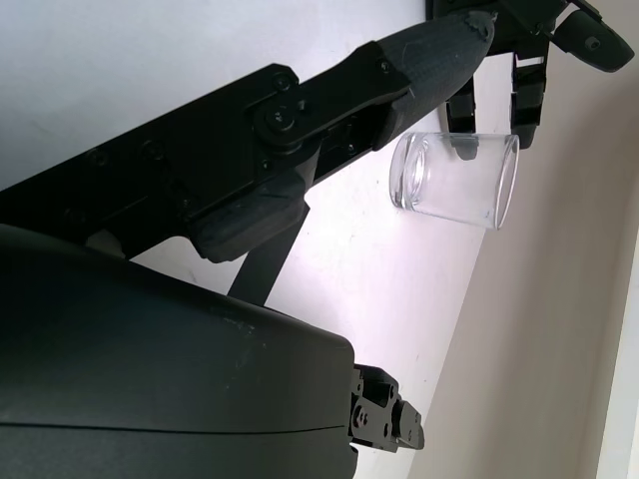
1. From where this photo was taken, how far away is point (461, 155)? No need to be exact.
280 millimetres.
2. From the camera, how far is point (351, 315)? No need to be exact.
About 280 millimetres from the camera.
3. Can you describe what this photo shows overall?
Black robotic gripper parts reach over a pale, smooth surface. A clear, empty glass lies on its side near the upper right, beside dark gripper fingers. A beige area runs down the right side of the picture.
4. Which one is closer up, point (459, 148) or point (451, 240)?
Point (459, 148) is in front.
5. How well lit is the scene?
It is bright enough to see clearly, with the pale surface looking quite light against the dark machinery.
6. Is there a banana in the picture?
No, there isn't.
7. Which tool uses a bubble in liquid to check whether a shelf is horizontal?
A spirit level
